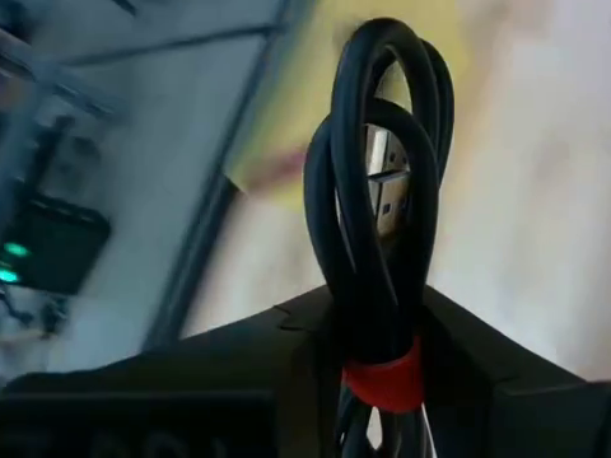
How long would a straight line from the spot at (337, 24) to the spot at (354, 121) be?
(A) 0.32 m (B) 0.14 m (C) 0.21 m
A
What's the depth of the spot at (337, 24) in this frame?
(A) 0.58 m (B) 0.95 m (C) 0.36 m
C
How far does the spot at (354, 121) lie from the point of view of this shot?
(A) 0.04 m (B) 0.08 m
B
